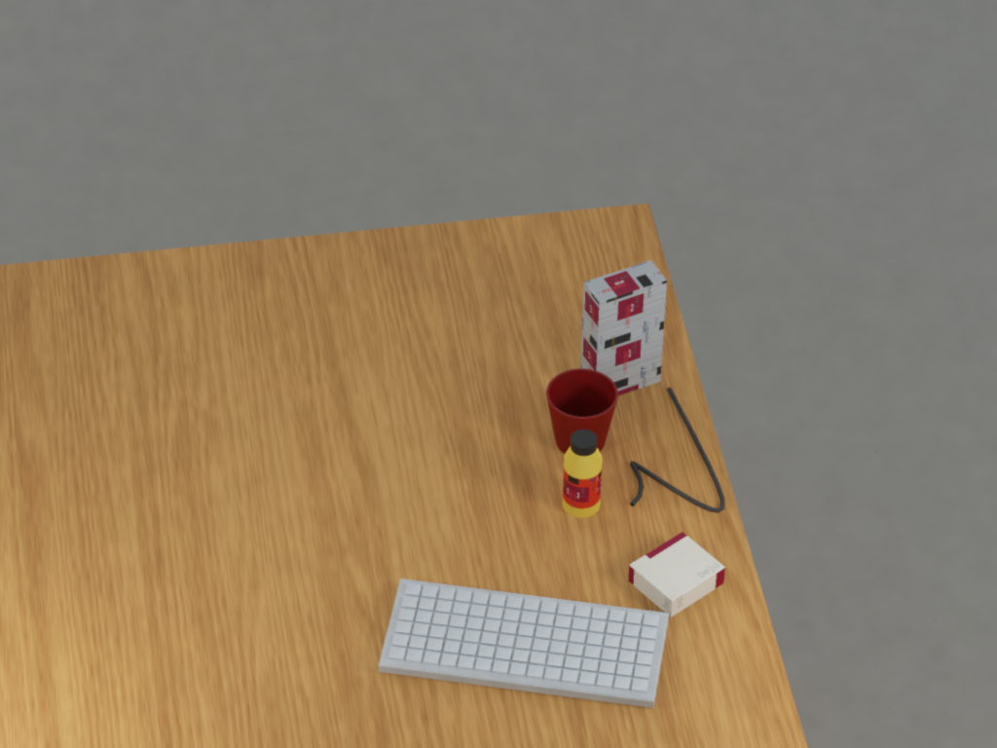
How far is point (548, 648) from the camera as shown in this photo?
3574 mm

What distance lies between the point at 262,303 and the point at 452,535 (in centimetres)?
45.1

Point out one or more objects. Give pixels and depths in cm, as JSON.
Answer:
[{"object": "cup", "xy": [581, 405], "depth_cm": 382.9}]

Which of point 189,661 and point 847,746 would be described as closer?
point 189,661

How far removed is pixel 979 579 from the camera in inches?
182.93

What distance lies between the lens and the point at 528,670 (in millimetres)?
3547

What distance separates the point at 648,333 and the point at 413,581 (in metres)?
0.432

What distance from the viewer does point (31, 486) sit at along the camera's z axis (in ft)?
12.343

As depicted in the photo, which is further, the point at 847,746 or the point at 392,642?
the point at 847,746

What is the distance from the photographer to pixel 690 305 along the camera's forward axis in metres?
5.054

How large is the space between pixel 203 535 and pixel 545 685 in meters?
0.449

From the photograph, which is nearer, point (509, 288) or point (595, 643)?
point (595, 643)

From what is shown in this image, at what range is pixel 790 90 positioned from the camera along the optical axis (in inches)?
214.11

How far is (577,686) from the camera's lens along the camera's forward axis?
3535 millimetres

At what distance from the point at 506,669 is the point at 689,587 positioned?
0.759 ft

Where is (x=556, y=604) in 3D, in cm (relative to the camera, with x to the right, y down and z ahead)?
(6.4, 25.4, 361.7)

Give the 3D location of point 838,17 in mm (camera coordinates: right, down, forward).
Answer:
(579, -607, 5583)

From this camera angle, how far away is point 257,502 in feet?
12.297
